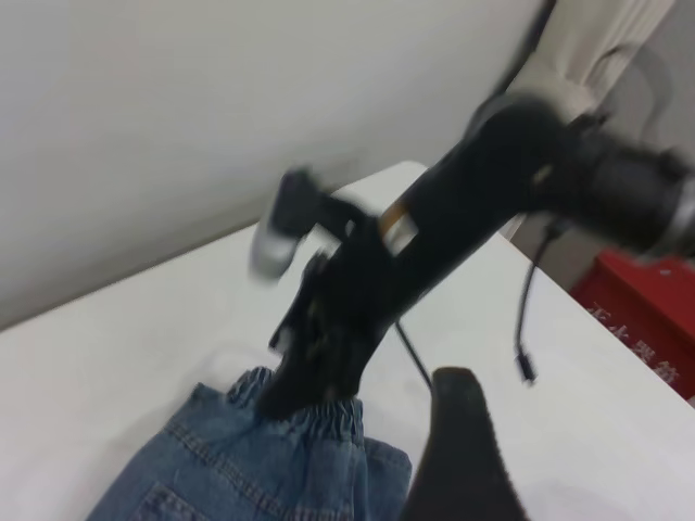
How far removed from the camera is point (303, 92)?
2.811 feet

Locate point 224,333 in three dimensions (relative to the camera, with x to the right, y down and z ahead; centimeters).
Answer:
(-13.8, 6.9, 70.3)

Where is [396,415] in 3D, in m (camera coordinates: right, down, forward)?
(0.044, 0.156, 0.703)

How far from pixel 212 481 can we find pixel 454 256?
0.302 m

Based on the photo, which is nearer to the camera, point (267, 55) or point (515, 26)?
point (267, 55)

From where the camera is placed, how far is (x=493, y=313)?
863 millimetres

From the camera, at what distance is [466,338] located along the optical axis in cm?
81.6

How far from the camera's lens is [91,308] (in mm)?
669

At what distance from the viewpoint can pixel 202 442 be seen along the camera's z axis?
22.24 inches

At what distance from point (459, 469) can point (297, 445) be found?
527 millimetres

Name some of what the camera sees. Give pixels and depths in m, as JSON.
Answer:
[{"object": "waistband", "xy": [326, 417], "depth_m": 0.624}, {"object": "red box", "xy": [640, 315], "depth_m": 1.907}]

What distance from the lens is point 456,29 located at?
1064 mm

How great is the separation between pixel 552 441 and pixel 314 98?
1.710ft

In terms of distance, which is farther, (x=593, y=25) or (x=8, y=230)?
(x=593, y=25)

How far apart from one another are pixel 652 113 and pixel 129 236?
138.6 centimetres

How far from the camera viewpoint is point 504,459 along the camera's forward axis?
2.336 feet

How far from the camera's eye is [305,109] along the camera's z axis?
0.889 meters
